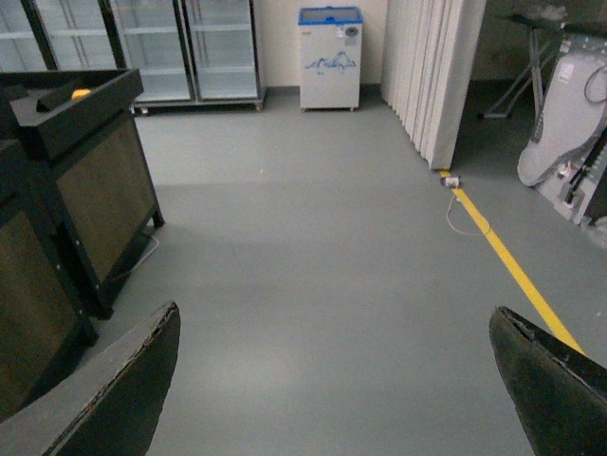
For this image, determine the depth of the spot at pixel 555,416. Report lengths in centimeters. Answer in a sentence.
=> Measured from the camera, the spot at pixel 555,416 is 7.8 centimeters away.
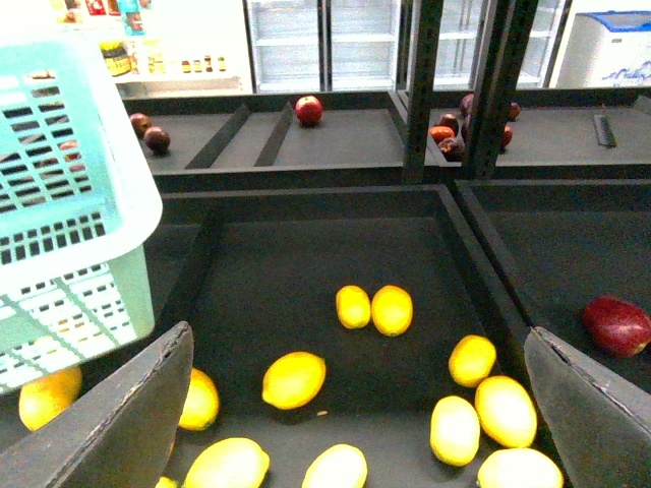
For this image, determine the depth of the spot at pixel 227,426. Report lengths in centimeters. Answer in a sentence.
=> Measured from the camera, the spot at pixel 227,426 is 51.6 centimeters away.
